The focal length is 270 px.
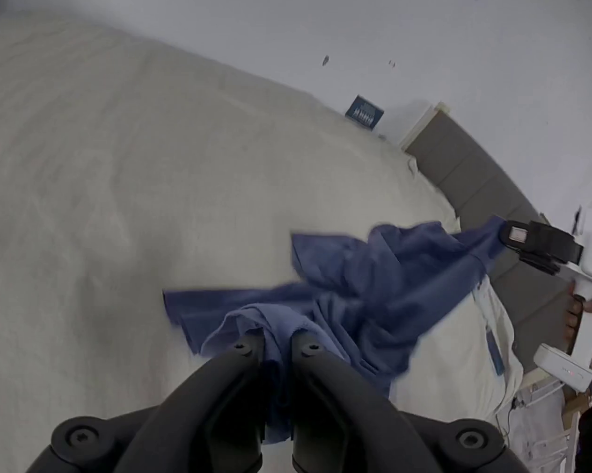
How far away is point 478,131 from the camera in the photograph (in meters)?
1.31

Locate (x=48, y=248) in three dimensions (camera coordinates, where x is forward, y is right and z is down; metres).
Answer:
(0.206, -0.270, 0.020)

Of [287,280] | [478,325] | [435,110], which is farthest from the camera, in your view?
[435,110]

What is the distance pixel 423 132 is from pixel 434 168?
221 mm

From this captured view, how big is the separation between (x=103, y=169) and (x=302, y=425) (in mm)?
384

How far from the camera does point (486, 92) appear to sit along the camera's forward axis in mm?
1092

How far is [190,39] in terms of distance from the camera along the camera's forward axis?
775 millimetres

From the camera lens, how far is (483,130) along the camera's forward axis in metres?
1.30

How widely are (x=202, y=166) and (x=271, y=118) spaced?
13.27 inches

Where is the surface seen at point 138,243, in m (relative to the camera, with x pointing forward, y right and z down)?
(0.280, -0.188, 0.011)

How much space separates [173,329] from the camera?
0.25 meters

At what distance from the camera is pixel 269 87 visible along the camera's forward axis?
33.71 inches

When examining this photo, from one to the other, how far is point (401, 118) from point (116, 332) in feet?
4.62

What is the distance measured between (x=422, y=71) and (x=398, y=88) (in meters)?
0.15

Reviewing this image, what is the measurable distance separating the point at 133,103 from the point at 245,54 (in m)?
0.66

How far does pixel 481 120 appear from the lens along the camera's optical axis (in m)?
1.24

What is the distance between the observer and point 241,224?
1.284 feet

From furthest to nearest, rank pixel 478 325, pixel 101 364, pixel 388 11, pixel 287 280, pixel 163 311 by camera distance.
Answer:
pixel 388 11 > pixel 478 325 > pixel 287 280 > pixel 163 311 > pixel 101 364

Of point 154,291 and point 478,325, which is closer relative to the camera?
point 154,291

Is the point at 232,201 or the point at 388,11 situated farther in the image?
the point at 388,11

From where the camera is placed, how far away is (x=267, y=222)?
16.69 inches

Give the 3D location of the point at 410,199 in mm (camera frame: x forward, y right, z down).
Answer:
(813, 376, -116)

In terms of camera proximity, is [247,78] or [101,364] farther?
[247,78]
